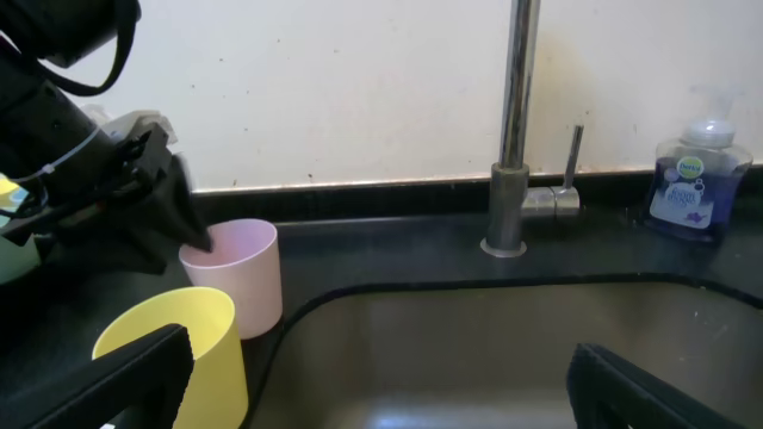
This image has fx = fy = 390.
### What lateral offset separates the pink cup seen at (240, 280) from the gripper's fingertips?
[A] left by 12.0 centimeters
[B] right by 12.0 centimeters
A

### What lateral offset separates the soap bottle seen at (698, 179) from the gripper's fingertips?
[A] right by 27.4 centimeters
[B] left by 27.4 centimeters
A

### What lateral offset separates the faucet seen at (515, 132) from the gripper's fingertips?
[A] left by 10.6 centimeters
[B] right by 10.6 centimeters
B

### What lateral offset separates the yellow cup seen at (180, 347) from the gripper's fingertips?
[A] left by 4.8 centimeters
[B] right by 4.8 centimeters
A

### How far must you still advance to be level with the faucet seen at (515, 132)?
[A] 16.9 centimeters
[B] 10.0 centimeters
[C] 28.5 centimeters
C

